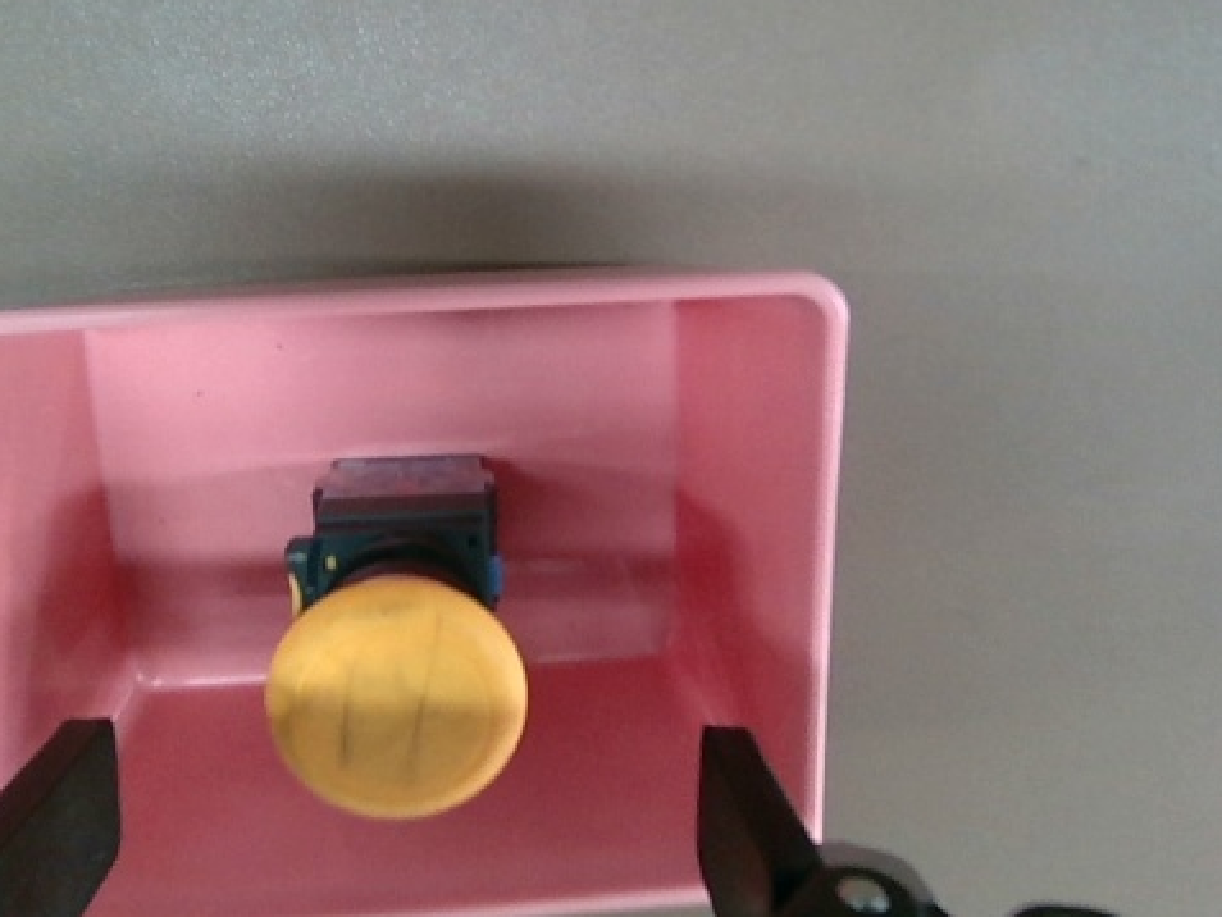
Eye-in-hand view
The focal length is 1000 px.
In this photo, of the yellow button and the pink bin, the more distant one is the pink bin.
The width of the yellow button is four centimetres.
